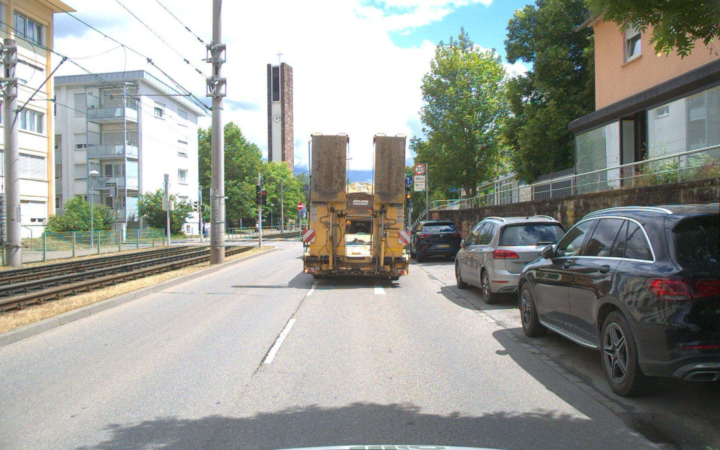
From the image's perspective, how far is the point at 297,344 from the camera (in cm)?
767

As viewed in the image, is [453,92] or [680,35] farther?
[453,92]

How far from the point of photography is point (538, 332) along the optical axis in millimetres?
8101

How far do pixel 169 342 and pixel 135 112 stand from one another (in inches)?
1964

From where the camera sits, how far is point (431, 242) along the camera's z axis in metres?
23.0

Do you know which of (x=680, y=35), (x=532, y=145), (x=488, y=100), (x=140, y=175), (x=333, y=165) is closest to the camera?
(x=680, y=35)

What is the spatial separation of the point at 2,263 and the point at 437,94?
22473mm

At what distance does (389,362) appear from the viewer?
22.0ft

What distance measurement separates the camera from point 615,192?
11.6 m

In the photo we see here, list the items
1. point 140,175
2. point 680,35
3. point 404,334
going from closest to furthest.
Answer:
point 680,35
point 404,334
point 140,175

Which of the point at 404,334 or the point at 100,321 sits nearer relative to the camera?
the point at 404,334

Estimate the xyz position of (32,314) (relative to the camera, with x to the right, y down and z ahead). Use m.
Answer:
(-5.78, 1.54, 10.50)

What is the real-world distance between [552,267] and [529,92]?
20.8 m

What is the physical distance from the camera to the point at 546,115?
23736 millimetres

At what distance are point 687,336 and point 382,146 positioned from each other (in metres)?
10.1

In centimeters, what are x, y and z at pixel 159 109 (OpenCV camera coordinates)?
(-1920, -992, 5627)

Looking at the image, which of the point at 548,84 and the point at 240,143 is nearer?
the point at 548,84

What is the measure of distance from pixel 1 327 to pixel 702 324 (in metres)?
9.01

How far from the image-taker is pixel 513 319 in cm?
965

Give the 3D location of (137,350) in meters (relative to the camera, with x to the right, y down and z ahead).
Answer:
(-2.72, 1.47, 7.21)

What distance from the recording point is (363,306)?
36.6 feet

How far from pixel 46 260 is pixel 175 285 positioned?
1317 cm

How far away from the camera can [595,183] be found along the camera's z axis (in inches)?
515
